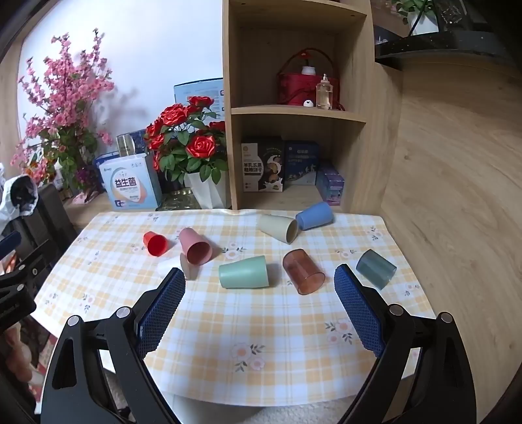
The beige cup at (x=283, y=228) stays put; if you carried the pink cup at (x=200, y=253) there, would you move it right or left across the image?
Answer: right
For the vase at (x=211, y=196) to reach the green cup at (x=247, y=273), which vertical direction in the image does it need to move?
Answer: down
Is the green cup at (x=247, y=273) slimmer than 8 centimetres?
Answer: yes
